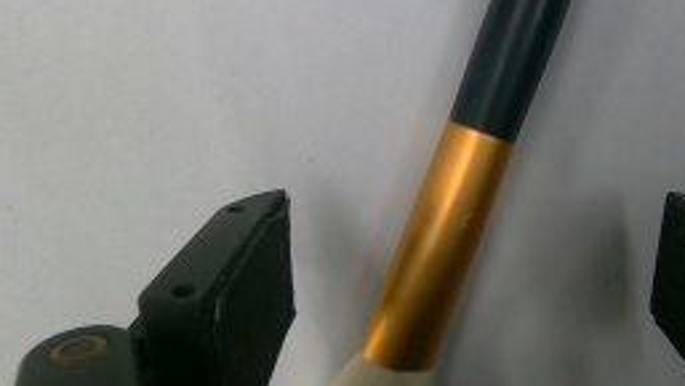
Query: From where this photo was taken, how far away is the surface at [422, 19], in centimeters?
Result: 10.9 cm
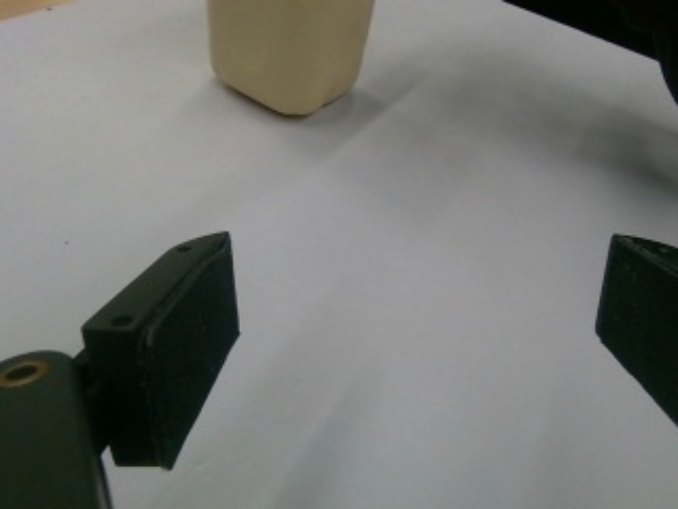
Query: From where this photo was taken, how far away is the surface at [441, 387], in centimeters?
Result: 19.6 cm
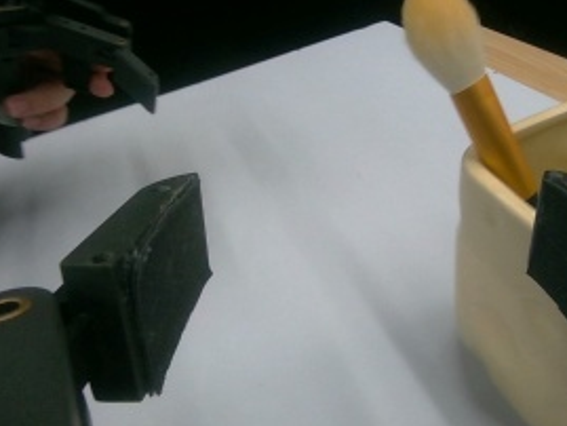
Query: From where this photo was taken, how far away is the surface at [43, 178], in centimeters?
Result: 44.5 cm
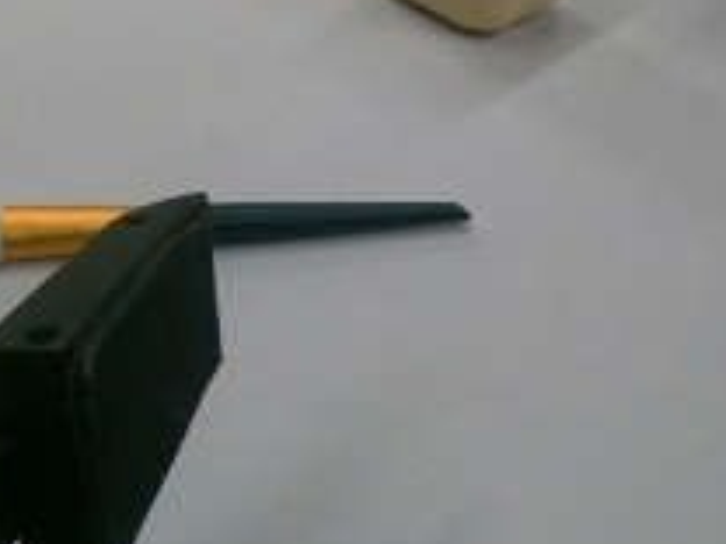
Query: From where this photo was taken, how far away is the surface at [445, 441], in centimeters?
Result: 21.1 cm
